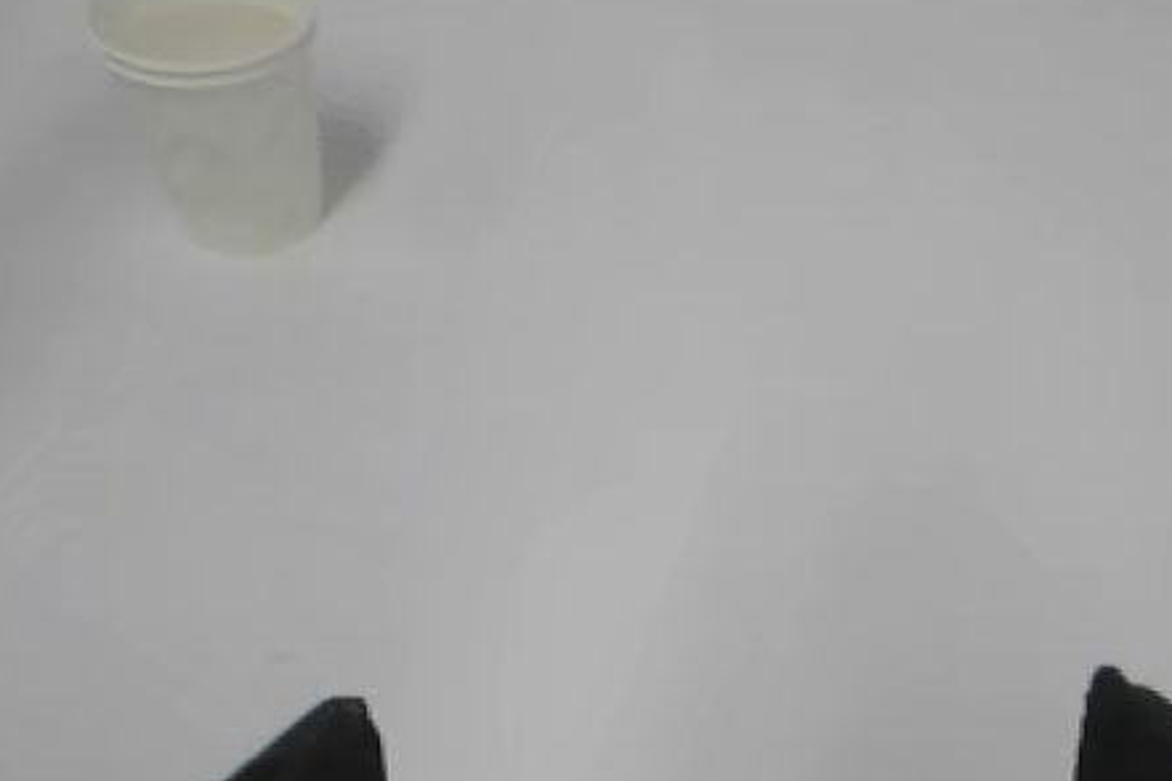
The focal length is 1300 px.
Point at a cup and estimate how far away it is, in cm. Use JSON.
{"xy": [208, 96], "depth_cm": 42.1}
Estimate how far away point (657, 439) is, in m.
0.44
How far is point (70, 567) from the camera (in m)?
0.39
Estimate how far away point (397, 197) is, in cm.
50.4
